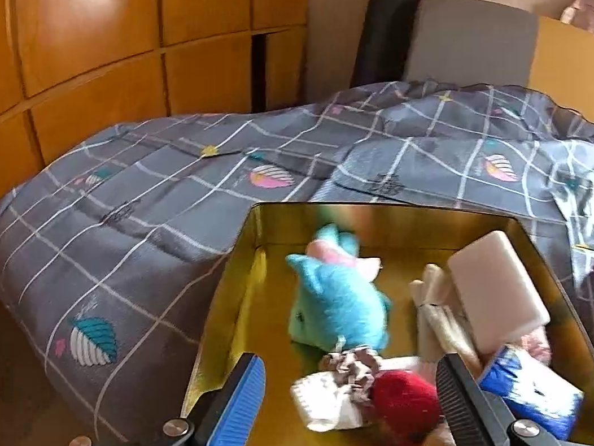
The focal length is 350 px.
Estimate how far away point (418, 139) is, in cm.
51.5
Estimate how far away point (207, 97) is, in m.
0.90
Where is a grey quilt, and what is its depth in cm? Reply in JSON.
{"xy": [108, 250], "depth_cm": 33.7}
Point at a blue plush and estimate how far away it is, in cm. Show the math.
Location: (340, 311)
Edge pixels: (338, 264), (339, 348)
Apparent size = sqrt((339 - 338)^2 + (348 - 264)^2) = 84 px
True size: about 5.7 cm
Distance = focal length * true size / apparent size = 350 * 5.7 / 84 = 23.8 cm
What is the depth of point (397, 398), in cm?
18.5
